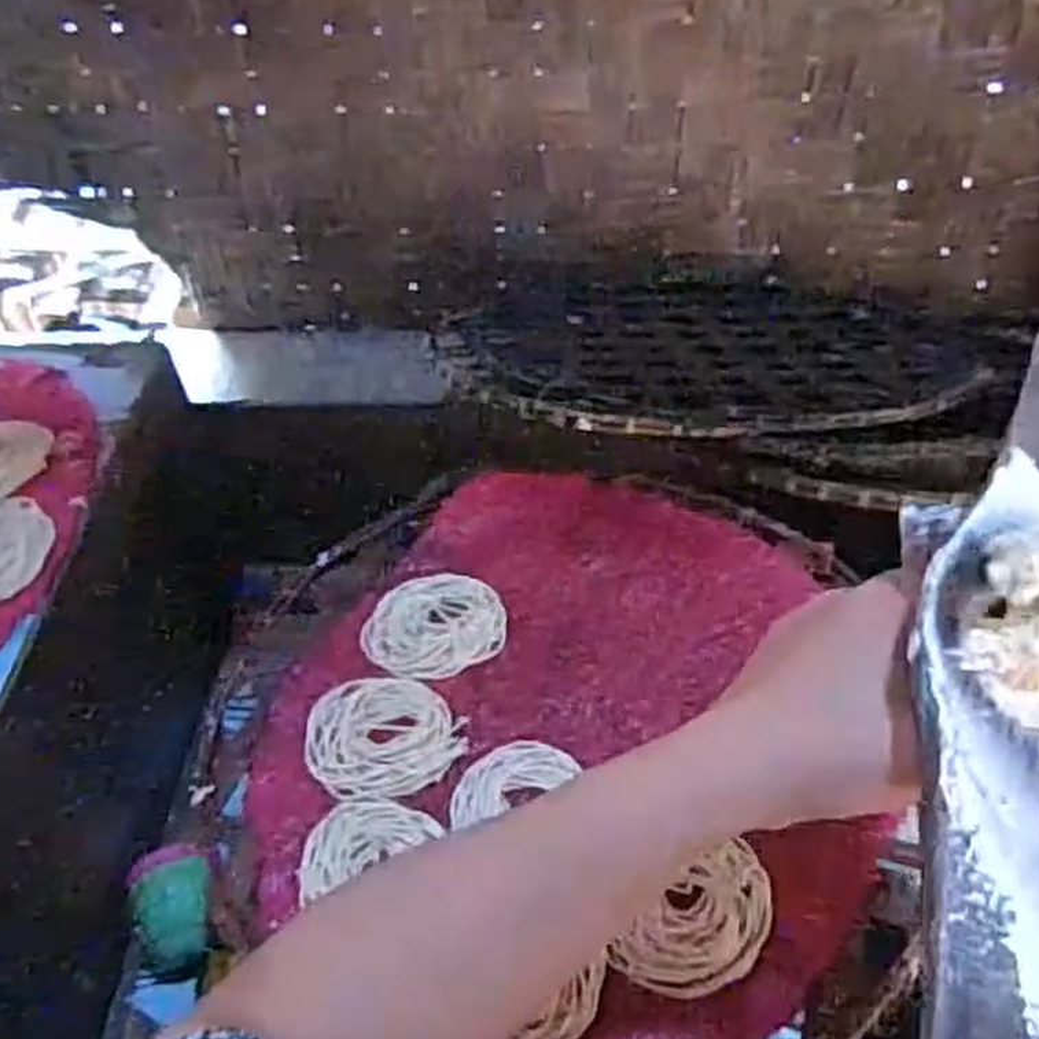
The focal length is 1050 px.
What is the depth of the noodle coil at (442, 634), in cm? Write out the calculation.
Edge pixels: (360, 627), (507, 627)
True size ≈ 8.5 cm
Apparent size = 507 - 360 = 147 px
Depth = focal length × true size / apparent size = 1050 × 8.5 / 147 = 60.7 cm
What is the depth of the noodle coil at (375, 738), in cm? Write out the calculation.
Edge pixels: (304, 738), (465, 739)
True size ≈ 8.6 cm
Apparent size = √((465 - 304)² + (739 - 738)²) = 161 px
Depth = focal length × true size / apparent size = 1050 × 8.6 / 161 = 56.1 cm
